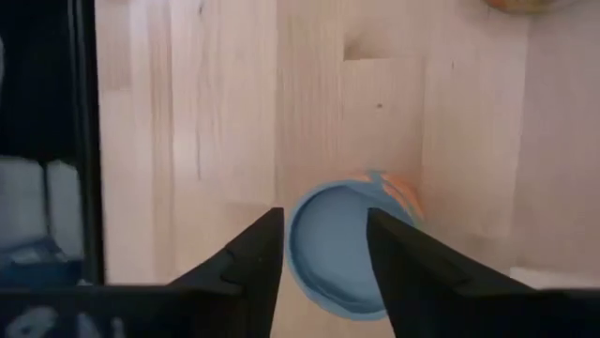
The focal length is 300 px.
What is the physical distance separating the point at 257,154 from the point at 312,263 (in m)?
0.097

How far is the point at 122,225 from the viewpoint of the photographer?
0.281 meters

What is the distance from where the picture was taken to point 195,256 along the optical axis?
24.9cm

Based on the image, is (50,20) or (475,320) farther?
(50,20)

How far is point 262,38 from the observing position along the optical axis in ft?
0.678

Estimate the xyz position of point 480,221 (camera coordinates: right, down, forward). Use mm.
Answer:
(100, 29, 168)

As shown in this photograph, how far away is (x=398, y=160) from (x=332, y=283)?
0.269ft

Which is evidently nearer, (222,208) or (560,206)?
(560,206)

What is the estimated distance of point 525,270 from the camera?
0.530 ft

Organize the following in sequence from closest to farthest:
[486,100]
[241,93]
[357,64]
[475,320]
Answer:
[475,320], [486,100], [357,64], [241,93]

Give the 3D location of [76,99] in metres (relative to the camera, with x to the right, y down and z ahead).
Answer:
(-0.208, -0.064, 0.281)

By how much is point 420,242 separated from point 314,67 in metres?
0.147

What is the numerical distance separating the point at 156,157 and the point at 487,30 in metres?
0.248

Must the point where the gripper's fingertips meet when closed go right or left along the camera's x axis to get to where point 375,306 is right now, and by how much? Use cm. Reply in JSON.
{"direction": "right", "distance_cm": 2.4}

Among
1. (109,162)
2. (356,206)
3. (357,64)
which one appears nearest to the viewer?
(356,206)

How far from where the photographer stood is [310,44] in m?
0.194

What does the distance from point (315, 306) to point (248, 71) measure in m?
0.170

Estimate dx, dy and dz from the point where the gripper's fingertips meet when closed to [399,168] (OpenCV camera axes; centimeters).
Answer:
(4.9, -1.9, 7.2)

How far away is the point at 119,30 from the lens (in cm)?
25.8

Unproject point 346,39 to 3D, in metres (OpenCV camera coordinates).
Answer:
(0.028, -0.079, 0.185)

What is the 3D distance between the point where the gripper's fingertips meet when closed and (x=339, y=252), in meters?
0.039

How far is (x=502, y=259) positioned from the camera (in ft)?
0.542

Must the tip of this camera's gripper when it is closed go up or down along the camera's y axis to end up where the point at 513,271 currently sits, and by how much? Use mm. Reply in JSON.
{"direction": "down", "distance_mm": 37}

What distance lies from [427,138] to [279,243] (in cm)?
12.5

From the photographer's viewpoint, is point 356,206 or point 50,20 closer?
point 356,206

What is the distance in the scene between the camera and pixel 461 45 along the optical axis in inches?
6.40

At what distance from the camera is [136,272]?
279mm
